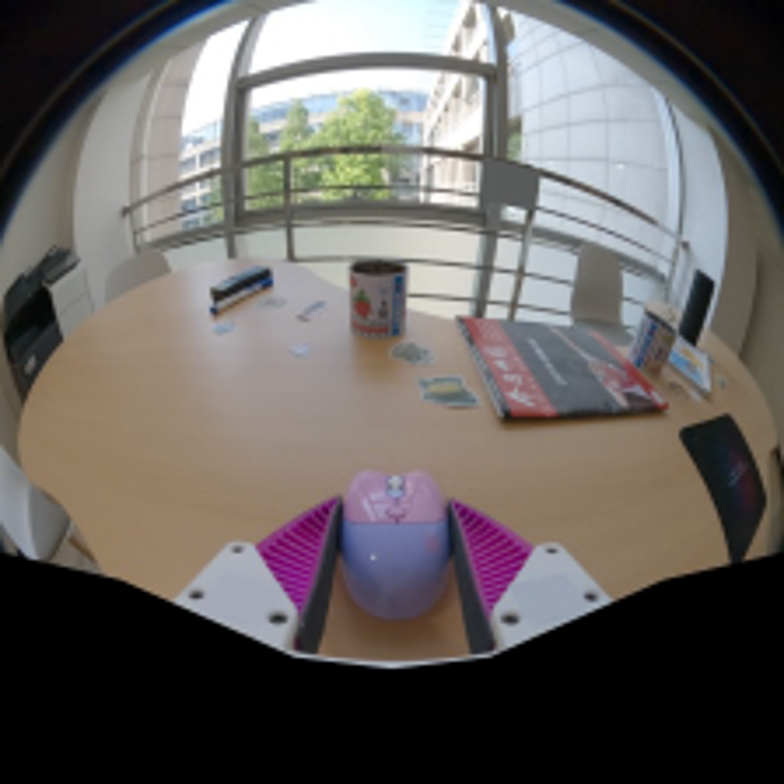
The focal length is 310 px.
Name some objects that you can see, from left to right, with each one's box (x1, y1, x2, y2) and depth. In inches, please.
1. sticker: [298, 301, 326, 322], 17.1 in
2. small printed cup: [350, 259, 406, 340], 13.4 in
3. sticker: [388, 343, 434, 364], 14.1 in
4. sticker: [420, 374, 480, 406], 12.2 in
5. red and black book: [458, 318, 668, 420], 13.0 in
6. white chair: [570, 242, 630, 340], 46.6 in

